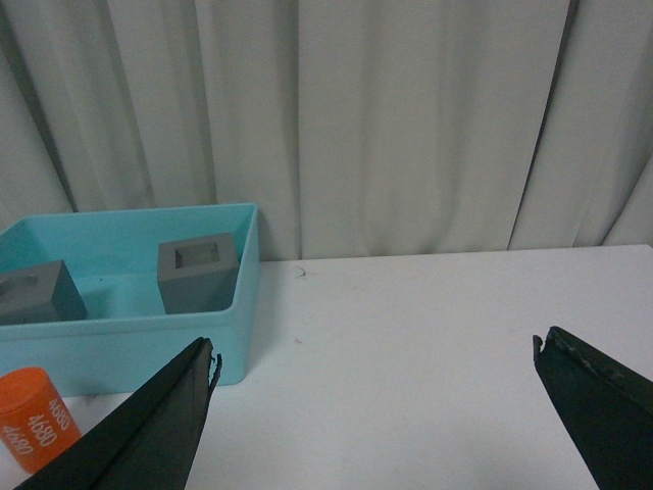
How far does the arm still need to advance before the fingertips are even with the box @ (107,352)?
Approx. 19.9 centimeters.

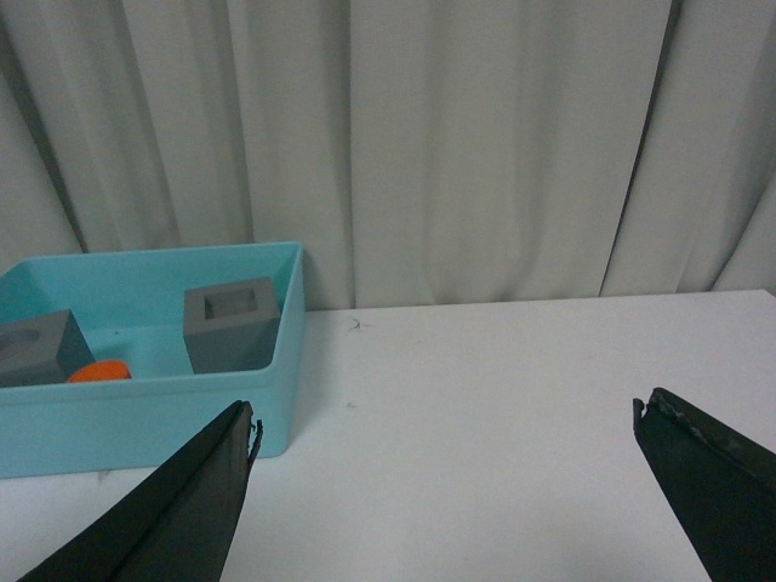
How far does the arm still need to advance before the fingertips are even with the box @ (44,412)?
Approx. 19.1 centimeters.

